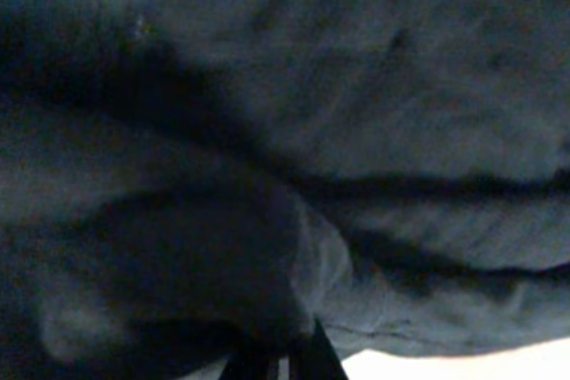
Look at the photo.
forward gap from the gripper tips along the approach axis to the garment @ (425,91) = 5 cm.
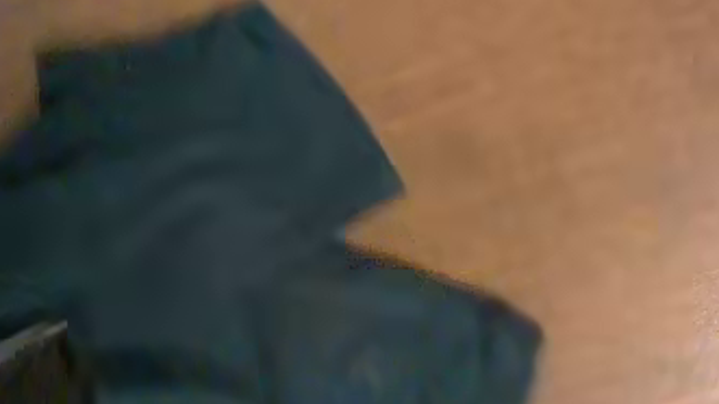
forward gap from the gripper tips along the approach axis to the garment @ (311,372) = 18 cm.
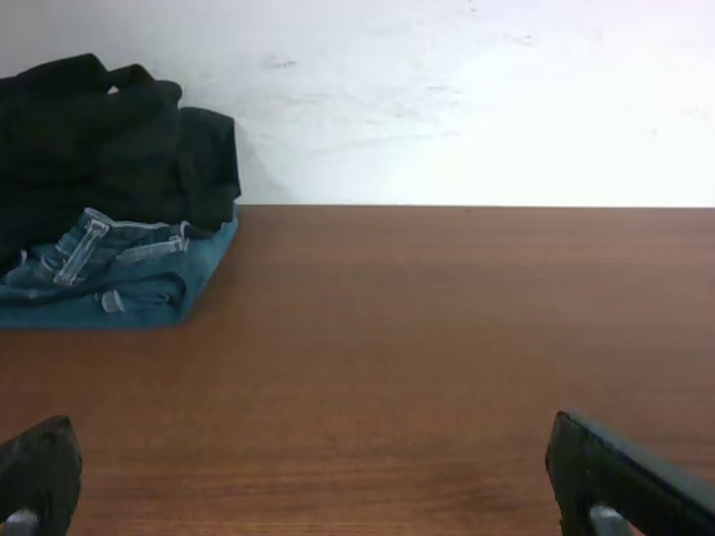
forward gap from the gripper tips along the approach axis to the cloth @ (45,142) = 30 cm.
